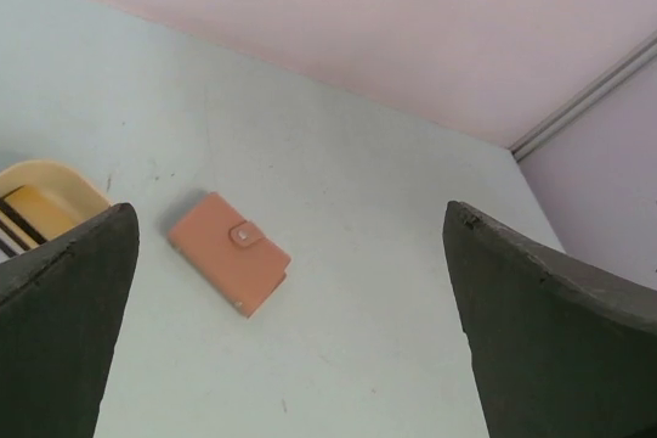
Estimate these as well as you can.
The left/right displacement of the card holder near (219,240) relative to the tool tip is three inches to the left.
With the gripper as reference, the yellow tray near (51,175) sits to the left.
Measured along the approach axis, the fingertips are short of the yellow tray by seven inches.
